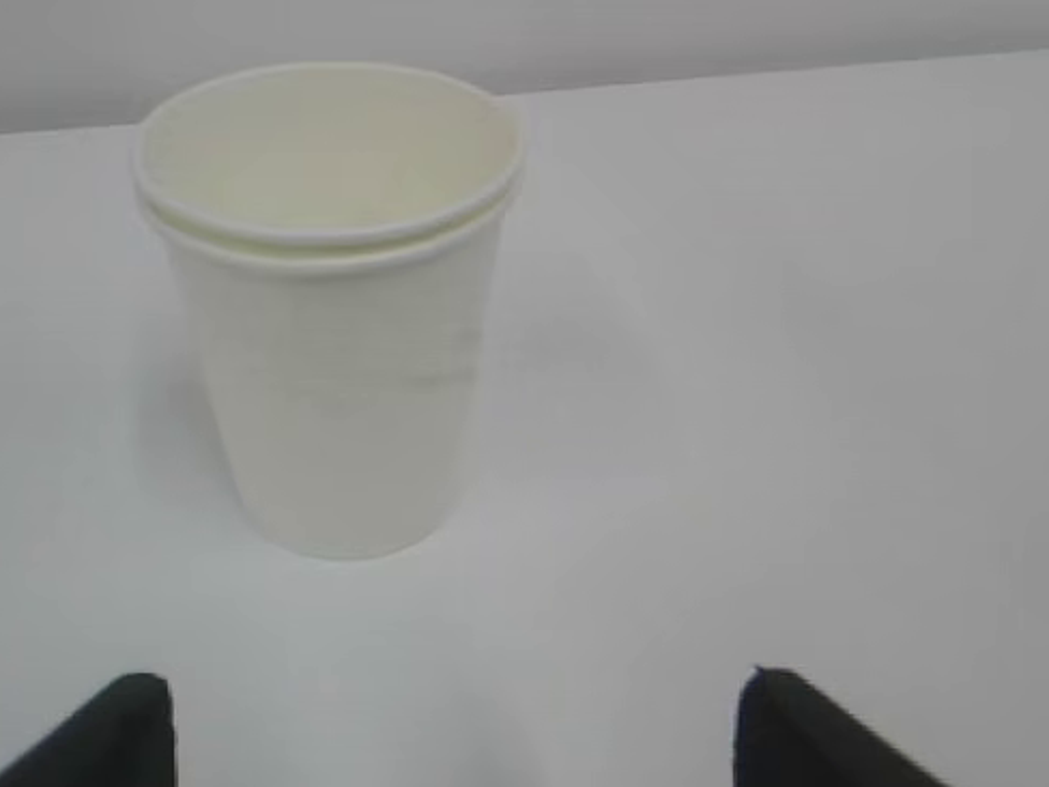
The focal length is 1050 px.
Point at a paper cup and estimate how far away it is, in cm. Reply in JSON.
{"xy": [327, 315], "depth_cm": 18.9}
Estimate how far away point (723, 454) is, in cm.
26.3
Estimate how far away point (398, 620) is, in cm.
22.4
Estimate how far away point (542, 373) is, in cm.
28.8
